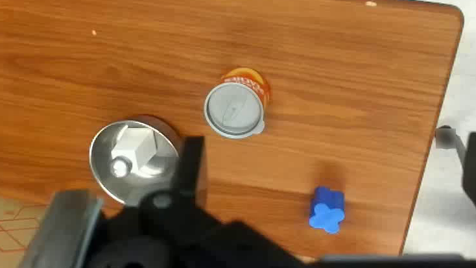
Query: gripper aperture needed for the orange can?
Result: 6.5cm.
